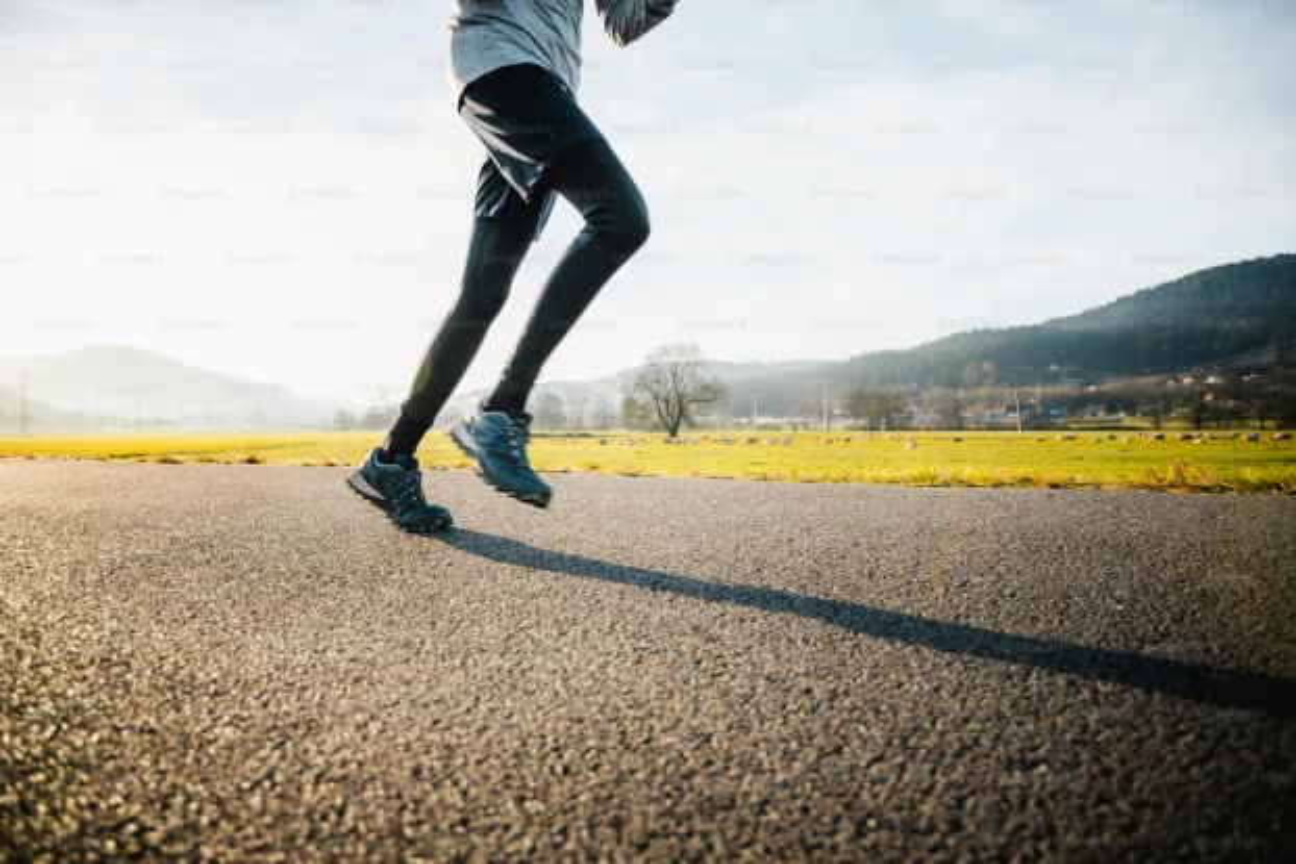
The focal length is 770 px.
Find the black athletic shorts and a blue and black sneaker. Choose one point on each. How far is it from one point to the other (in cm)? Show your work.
Black athletic shorts: pixel (521, 140), depth ≈ 170.4 cm
Blue and black sneaker: pixel (399, 494), depth ≈ 201.7 cm
Gap across the image ≈ 89.0 cm
Depth gap = 201.7 - 170.4 = 31.3 cm
Straight-line distance = sqrt(gap across the image^2 + depth gap^2) = sqrt(89.0^2 + 31.3^2) = 94.3 cm
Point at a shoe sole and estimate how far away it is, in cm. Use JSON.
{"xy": [386, 506], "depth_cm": 203.4}
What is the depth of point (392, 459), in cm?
203.7
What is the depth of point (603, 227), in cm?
174.1
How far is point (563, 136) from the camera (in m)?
1.675
